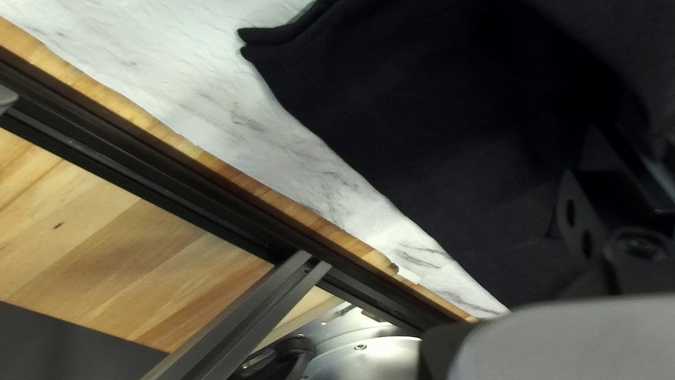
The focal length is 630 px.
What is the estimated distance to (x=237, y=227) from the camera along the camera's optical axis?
32.9cm

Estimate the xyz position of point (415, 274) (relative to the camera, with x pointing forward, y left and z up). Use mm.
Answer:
(409, -51, -55)

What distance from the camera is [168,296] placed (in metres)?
0.396

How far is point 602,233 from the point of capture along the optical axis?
123mm

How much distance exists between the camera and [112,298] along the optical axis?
15.26 inches

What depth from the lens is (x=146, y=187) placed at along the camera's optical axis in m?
0.290

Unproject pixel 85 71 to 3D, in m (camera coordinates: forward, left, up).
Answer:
(0.250, 0.099, 0.047)

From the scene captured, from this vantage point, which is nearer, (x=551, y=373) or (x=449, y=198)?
(x=551, y=373)

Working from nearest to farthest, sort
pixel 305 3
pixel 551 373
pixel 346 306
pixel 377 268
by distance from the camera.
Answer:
pixel 551 373 < pixel 305 3 < pixel 377 268 < pixel 346 306

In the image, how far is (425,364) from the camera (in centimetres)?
10.1

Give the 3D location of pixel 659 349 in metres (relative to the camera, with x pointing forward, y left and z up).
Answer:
(0.073, -0.038, -0.019)

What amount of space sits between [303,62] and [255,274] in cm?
17.9

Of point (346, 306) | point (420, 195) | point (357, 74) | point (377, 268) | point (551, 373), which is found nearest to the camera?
point (551, 373)

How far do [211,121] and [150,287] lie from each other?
0.149 m

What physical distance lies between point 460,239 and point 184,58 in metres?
0.192

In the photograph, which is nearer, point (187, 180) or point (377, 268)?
point (187, 180)

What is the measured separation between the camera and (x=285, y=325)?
1.463ft

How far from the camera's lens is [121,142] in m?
0.274

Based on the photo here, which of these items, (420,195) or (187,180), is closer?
(187,180)

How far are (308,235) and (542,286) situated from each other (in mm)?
167

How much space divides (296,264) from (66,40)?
0.520ft

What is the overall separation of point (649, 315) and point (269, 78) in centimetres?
20.3

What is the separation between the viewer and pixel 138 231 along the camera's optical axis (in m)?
0.343
